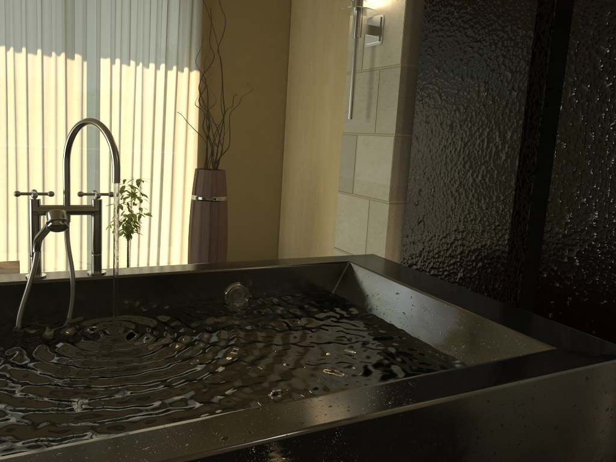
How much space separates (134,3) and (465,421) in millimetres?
3418

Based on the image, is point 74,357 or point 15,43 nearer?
point 74,357

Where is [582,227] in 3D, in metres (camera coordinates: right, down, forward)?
(0.84, 0.01, 1.64)

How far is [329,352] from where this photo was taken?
4.61 ft

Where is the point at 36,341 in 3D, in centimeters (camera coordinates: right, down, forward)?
(-69, 30, 136)

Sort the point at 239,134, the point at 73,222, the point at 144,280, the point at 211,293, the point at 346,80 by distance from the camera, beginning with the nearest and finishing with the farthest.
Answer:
the point at 144,280, the point at 211,293, the point at 346,80, the point at 73,222, the point at 239,134

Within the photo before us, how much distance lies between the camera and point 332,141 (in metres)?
3.54

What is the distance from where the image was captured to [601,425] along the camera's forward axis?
46.9 inches

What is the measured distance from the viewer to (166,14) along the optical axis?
361 cm

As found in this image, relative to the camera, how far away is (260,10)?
3942 mm

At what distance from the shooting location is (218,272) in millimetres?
1748

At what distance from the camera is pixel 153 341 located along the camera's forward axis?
1388 millimetres

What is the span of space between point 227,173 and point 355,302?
240cm

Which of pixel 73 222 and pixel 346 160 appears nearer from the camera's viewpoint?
pixel 346 160

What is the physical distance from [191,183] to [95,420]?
2.97 metres

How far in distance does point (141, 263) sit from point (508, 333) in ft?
9.75

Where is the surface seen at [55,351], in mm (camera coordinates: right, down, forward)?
(-623, 316, 1315)

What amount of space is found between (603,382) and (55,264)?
10.9ft

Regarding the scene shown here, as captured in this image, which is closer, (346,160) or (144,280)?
(144,280)

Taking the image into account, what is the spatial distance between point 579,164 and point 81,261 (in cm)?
310

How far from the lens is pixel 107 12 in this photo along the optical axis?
344 centimetres

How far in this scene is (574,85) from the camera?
5.43ft

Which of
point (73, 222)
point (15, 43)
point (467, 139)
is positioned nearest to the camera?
point (467, 139)
